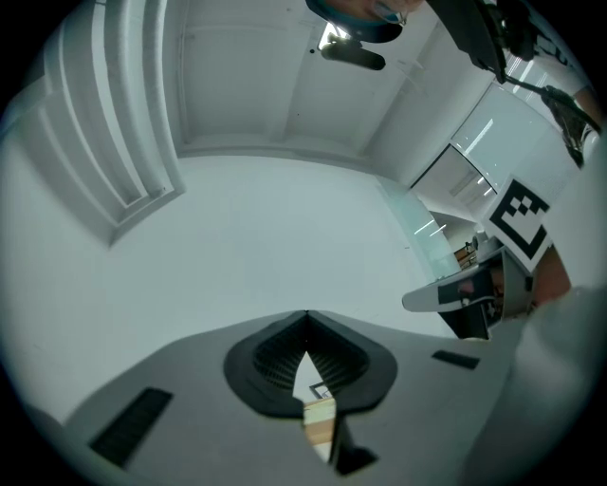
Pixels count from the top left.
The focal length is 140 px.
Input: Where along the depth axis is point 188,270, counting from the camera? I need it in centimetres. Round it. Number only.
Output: 54
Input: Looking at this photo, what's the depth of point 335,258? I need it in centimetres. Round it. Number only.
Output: 80
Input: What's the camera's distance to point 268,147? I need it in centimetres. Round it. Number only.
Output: 135
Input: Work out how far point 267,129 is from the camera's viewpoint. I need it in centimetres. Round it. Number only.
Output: 136
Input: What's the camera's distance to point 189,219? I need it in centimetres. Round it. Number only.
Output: 64
